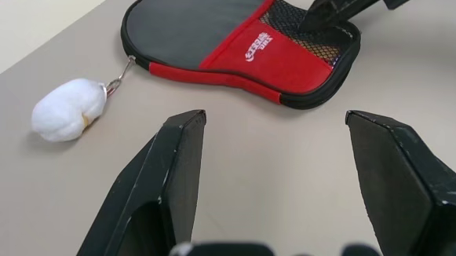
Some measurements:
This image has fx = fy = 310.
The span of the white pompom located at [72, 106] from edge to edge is 0.037 m.
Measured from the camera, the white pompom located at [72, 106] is 0.232 m away.
